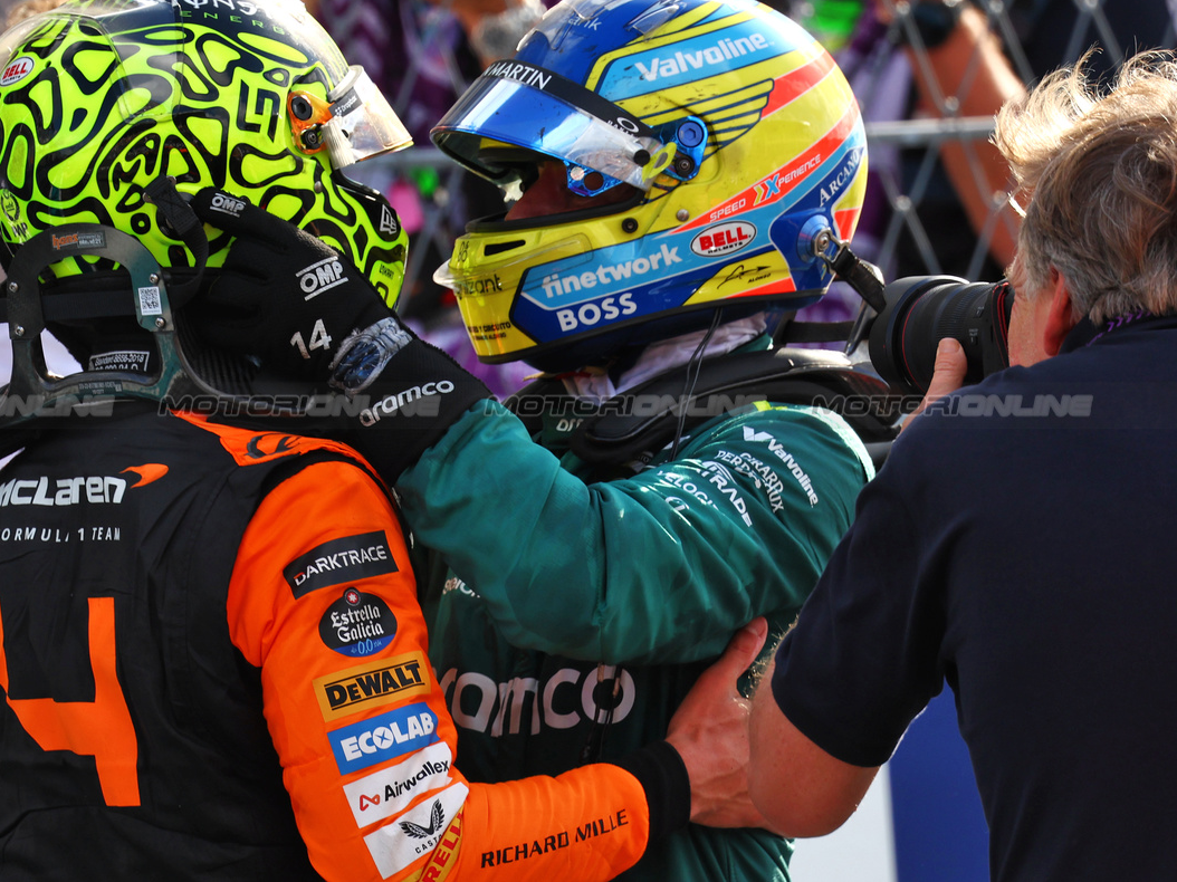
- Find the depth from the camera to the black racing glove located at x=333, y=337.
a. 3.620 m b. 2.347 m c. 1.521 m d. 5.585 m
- c
